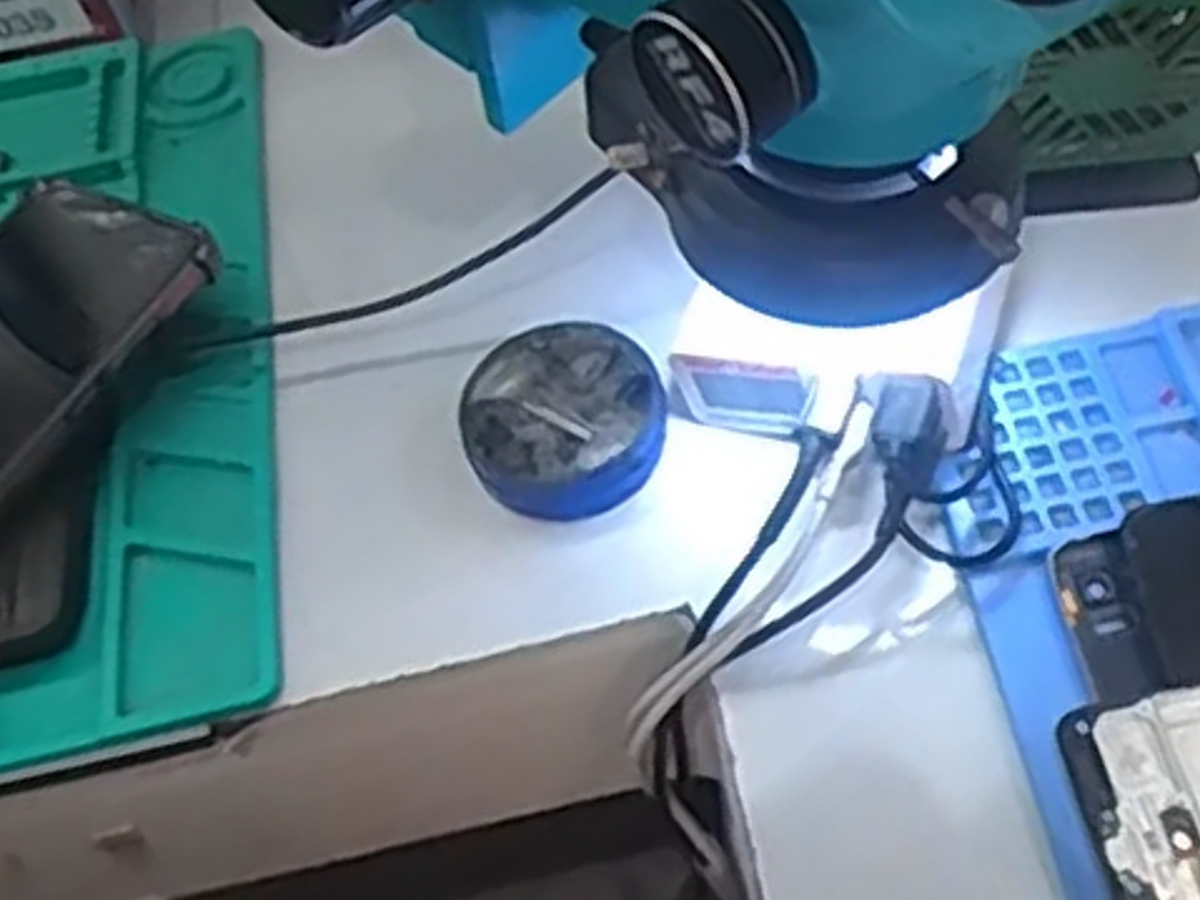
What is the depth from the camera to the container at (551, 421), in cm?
46.1
